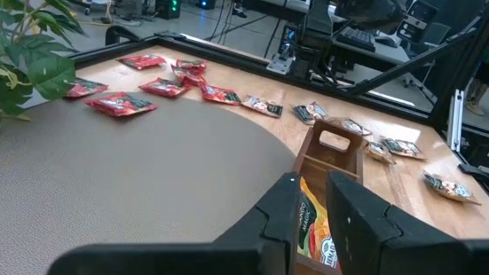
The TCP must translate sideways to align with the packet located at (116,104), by 247 mm left.
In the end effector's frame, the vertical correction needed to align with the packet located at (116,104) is 51 mm down.
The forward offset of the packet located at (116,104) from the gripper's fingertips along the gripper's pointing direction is 292 mm.
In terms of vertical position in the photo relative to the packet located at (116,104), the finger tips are further down.
